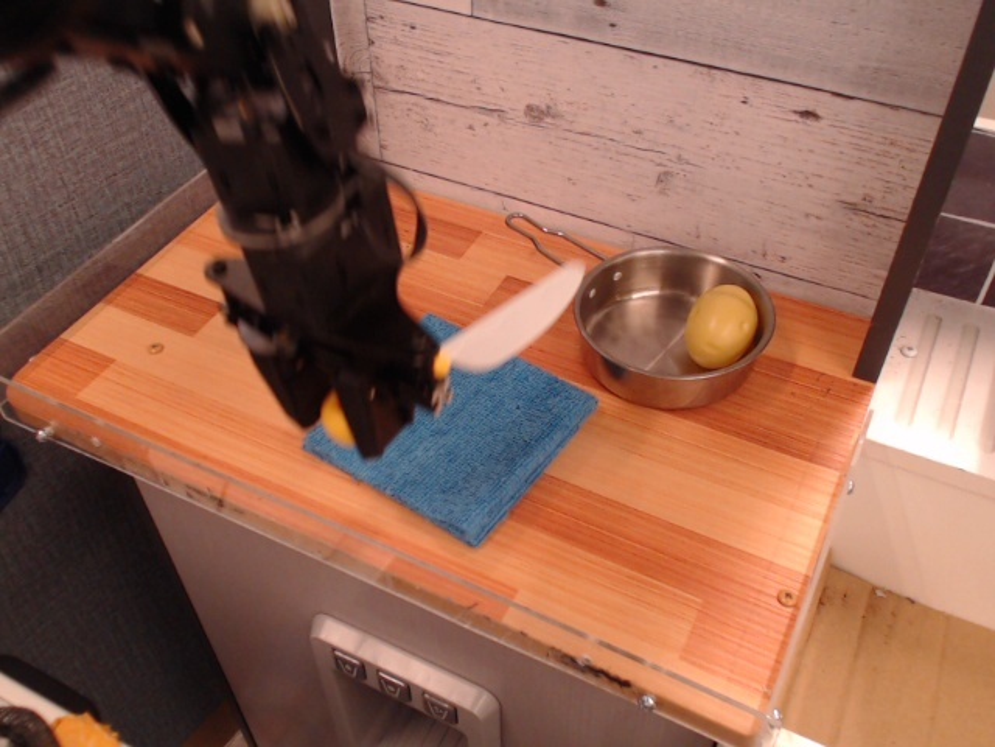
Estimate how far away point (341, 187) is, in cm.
30.0
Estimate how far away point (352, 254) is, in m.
0.316
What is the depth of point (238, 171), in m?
0.278
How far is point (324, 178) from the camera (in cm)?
28.9
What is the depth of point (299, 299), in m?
0.311
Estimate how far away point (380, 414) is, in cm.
33.7
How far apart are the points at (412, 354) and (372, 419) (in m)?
0.038
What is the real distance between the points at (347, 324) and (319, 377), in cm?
5.9
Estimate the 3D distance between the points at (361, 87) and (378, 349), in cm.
8.3
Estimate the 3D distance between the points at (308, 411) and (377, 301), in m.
0.071
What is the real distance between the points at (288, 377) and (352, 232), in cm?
7.4
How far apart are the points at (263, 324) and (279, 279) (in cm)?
4.3
